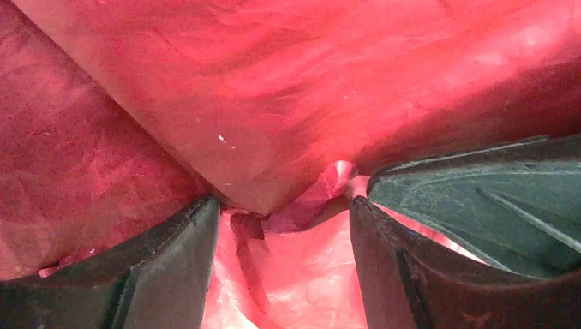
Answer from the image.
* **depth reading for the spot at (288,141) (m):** 0.124
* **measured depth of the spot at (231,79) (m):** 0.109
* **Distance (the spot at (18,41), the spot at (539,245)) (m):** 0.155
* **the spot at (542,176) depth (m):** 0.093
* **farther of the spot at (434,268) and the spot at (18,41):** spot at (18,41)
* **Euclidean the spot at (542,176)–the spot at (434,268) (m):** 0.043
